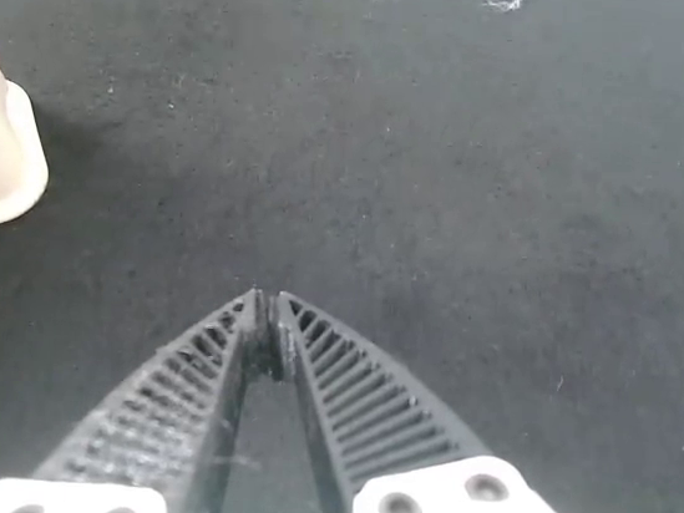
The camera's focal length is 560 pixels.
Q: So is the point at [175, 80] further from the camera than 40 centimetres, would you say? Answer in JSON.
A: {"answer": false}
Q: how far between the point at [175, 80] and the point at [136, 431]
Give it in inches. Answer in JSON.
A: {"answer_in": 7.1}
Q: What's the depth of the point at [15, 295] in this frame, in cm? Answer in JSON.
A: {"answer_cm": 18.9}
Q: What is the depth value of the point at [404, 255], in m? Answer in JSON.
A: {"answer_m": 0.202}
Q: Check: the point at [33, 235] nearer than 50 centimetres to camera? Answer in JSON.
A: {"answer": true}
